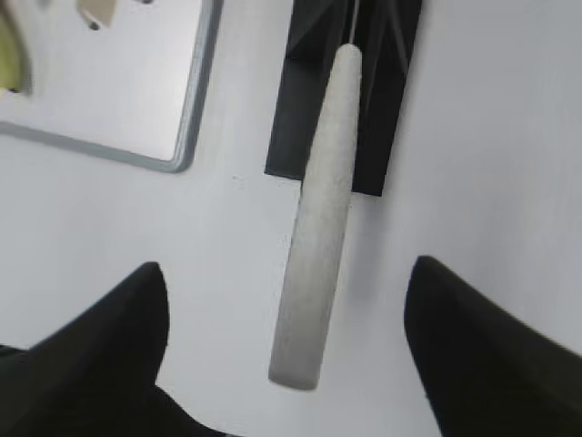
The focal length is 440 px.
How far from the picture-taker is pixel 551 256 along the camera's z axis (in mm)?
299

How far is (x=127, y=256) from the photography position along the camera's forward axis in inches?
12.40

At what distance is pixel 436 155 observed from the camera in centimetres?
29.6

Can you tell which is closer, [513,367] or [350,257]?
[513,367]

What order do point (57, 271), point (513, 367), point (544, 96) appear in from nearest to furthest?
point (513, 367), point (544, 96), point (57, 271)

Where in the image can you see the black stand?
(309, 110)

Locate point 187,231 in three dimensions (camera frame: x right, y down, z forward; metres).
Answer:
(-0.073, 0.021, 0.311)

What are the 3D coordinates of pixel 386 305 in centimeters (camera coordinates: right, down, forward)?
(6.5, 7.1, 30.8)

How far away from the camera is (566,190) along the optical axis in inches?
11.57

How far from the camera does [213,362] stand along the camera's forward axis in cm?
31.9

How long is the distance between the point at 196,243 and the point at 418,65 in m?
0.191

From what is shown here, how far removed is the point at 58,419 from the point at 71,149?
0.276 meters

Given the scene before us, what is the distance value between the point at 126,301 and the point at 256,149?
216 millimetres

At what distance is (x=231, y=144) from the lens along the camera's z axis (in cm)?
30.3

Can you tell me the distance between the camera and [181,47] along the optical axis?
0.957 feet

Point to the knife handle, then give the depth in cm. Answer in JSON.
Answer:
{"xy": [322, 219], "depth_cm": 15.8}

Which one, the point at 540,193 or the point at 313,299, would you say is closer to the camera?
the point at 313,299

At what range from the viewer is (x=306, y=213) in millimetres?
159

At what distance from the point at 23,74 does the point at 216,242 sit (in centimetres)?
17.1
